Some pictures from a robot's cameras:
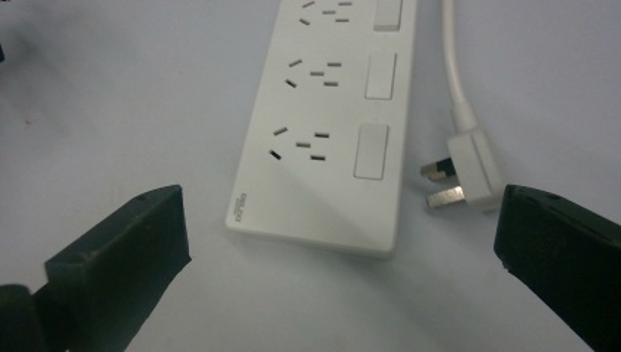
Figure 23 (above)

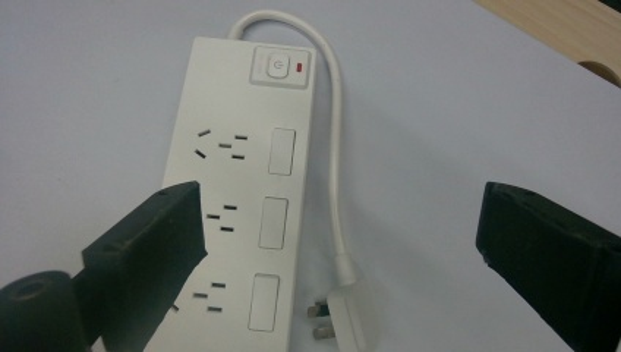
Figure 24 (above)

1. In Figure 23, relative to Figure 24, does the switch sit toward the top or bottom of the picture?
Top.
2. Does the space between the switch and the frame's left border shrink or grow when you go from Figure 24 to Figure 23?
Grow.
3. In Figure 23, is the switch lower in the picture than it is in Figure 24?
No.
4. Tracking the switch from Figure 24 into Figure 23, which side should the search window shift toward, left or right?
Right.
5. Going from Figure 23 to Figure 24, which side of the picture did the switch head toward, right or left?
Left.
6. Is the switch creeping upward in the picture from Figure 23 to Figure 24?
No.
